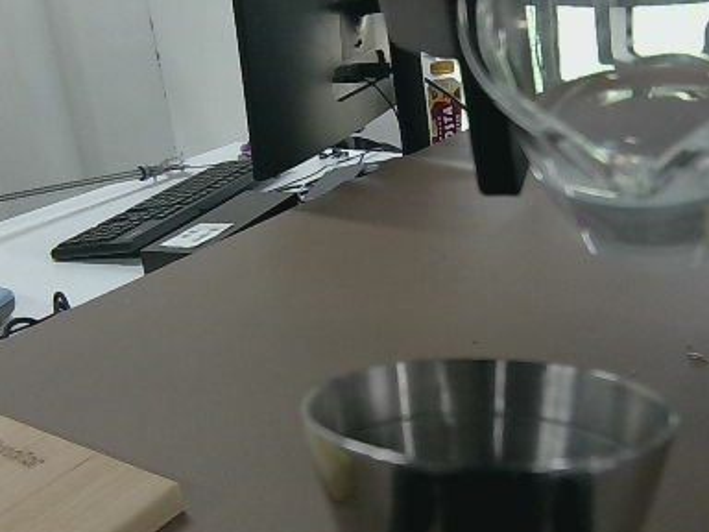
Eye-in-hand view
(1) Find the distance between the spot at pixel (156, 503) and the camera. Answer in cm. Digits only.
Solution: 43
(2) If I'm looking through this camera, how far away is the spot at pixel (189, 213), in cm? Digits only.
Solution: 127
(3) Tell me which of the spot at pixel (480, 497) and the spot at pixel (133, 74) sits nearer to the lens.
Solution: spot at pixel (480, 497)
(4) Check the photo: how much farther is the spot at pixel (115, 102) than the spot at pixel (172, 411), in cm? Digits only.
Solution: 198
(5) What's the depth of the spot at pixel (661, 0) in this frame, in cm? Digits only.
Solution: 11
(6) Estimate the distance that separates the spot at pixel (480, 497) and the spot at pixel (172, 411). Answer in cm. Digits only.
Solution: 49
